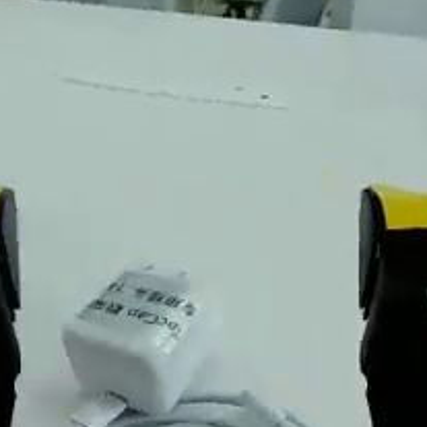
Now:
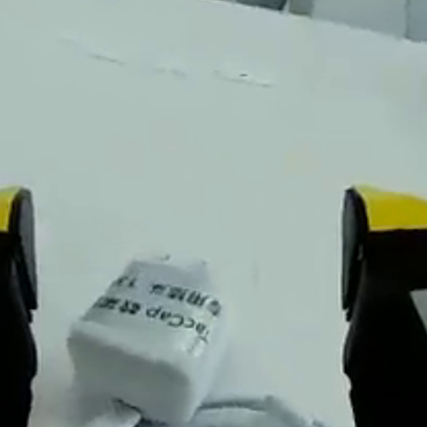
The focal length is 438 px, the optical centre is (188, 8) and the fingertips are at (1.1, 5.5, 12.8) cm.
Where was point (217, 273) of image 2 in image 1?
[203, 282]
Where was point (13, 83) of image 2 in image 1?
[41, 119]
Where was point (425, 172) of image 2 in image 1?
out of view
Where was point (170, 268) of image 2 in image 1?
[154, 276]
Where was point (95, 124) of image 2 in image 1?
[117, 152]
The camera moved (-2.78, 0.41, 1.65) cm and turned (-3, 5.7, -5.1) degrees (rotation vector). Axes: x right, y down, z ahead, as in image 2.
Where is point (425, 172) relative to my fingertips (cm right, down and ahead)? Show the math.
In image 1: out of view, so can't triangulate
Estimated depth ≈ 29.0 cm
Right of the camera ≈ 18.7 cm
Down from the camera ≈ 12.9 cm
From the fingertips = (right, down, depth) - fingertips = (18.7, 12.9, 29.0) - (1.1, 5.5, 12.8) = (17.6, 7.4, 16.2) cm
If I closed now, would that point be between the fingertips? no
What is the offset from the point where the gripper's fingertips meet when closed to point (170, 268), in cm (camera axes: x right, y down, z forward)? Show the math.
In image 1: (154, 276)
Lens distortion: too large to triangulate
Estimated depth ≈ 12.4 cm
Right of the camera ≈ -0.6 cm
Down from the camera ≈ 8.5 cm
From the fingertips = (right, down, depth) - fingertips = (-0.6, 8.5, 12.4) - (1.1, 5.5, 12.8) = (-1.7, 3.0, -0.4) cm
If I closed now, would that point be between the fingertips? no
